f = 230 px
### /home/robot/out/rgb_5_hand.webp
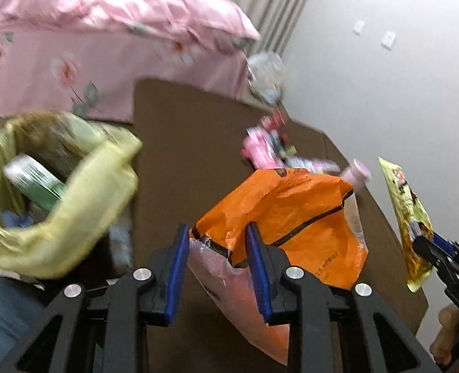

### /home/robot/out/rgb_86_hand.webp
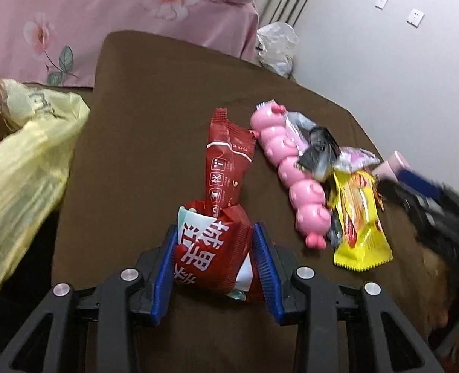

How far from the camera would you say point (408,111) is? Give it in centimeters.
70.8 centimetres or so.
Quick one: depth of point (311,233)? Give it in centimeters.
About 17.0 centimetres from the camera.
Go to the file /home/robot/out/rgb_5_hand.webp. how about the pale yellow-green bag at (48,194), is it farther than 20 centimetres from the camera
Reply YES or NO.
YES
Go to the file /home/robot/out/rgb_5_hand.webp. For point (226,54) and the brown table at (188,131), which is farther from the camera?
Point (226,54) is the more distant one.
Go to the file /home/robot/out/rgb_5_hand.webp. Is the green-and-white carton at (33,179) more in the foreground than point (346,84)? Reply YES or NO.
YES
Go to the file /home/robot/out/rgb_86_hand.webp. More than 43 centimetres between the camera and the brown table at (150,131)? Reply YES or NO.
NO
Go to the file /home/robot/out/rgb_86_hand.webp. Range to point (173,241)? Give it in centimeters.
About 10.2 centimetres from the camera.
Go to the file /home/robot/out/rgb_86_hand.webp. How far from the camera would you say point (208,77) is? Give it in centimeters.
It's about 27.3 centimetres away.
